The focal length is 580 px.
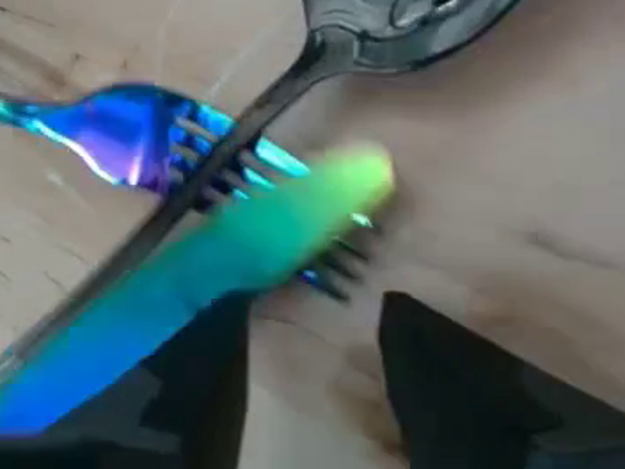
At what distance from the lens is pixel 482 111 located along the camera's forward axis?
0.119 m

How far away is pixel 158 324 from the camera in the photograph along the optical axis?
0.113 meters

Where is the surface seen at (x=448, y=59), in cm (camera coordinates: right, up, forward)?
(2.8, 3.7, 12.3)

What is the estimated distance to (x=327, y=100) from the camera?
0.425 feet

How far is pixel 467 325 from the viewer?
113 mm

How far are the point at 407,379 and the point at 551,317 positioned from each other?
35 mm

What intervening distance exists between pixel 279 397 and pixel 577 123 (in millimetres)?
80

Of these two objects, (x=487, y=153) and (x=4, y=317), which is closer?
(x=487, y=153)

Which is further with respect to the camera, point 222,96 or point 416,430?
point 222,96

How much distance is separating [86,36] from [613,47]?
129 millimetres

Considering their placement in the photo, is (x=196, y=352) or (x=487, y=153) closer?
(x=196, y=352)

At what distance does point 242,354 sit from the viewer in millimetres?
84

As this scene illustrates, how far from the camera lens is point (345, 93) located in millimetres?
128

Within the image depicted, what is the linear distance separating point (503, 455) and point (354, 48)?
0.263ft

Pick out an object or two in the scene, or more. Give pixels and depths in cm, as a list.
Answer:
- teal-handled fork (82, 128): 14.4 cm

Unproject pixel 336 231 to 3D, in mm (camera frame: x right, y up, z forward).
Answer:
(5, 1, 119)

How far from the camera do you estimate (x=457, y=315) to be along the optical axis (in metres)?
0.114

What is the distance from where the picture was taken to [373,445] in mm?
115
